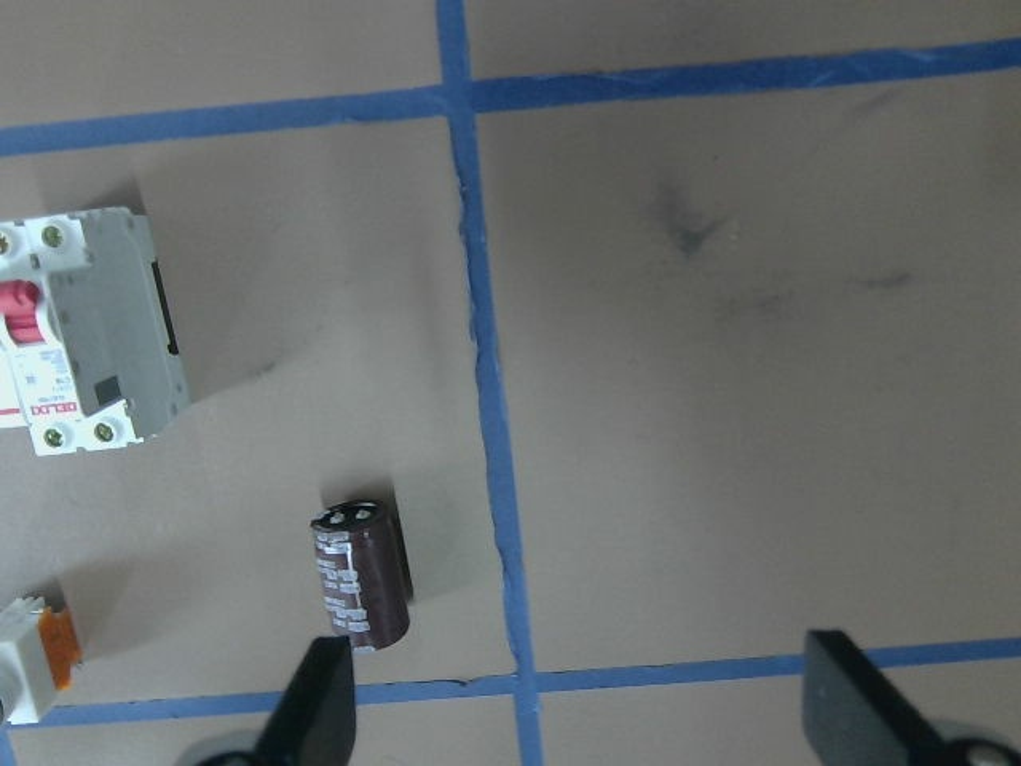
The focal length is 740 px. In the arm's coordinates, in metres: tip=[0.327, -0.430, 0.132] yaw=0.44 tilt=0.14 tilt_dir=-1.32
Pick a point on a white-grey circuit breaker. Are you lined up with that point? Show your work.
White-grey circuit breaker: at (88, 335)
Where the gripper would land: (555, 449)
Error right in the picture ≈ -0.146 m
Error up in the picture ≈ 0.056 m
Picture right, in the arm's axes = (cos(yaw), sin(yaw)) = (cos(0.44), sin(0.44)) = (0.905, 0.426)
Picture up, in the arm's axes = (-sin(yaw), cos(yaw)) = (-0.426, 0.905)
Move = error right × picture right + error up × picture up = -0.146 × (0.905, 0.426) + 0.056 × (-0.426, 0.905) = (-0.156, -0.012) m
Goal = tip + move = (0.327, -0.430) + (-0.156, -0.012) = (0.171, -0.442) m
Distance to move = √((-0.156)² + (-0.012)²) = 0.156 m
Lined up (within 0.02 m)? 0.156 ≥ 0.02, so no
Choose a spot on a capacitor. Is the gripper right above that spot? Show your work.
Capacitor: at (362, 572)
Where the gripper would land: (555, 449)
Error right in the picture ≈ -0.072 m
Error up in the picture ≈ -0.038 m
Picture right, in the arm's axes = (cos(yaw), sin(yaw)) = (cos(0.44), sin(0.44)) = (0.905, 0.426)
Picture up, in the arm's axes = (-sin(yaw), cos(yaw)) = (-0.426, 0.905)
Move = error right × picture right + error up × picture up = -0.072 × (0.905, 0.426) + (-0.038) × (-0.426, 0.905) = (-0.049, -0.065) m
Goal = tip + move = (0.327, -0.430) + (-0.049, -0.065) = (0.278, -0.495) m
Distance to move = √((-0.049)² + (-0.065)²) = 0.081 m
Lined up (within 0.02 m)? 0.081 ≥ 0.02, so no
